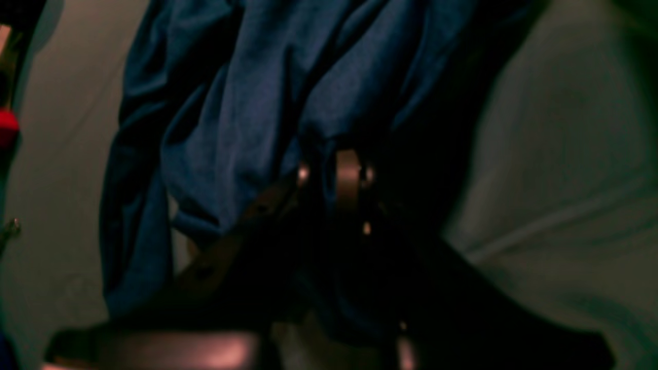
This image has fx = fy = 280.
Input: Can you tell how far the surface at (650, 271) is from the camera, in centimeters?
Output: 12.5 centimeters.
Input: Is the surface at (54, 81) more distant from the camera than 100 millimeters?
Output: Yep.
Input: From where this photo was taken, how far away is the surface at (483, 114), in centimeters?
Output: 14.2 centimeters.
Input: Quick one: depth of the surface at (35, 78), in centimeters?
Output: 24.4 centimeters.
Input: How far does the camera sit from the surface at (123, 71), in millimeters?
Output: 210 millimeters.
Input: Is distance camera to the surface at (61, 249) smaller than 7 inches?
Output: Nope.
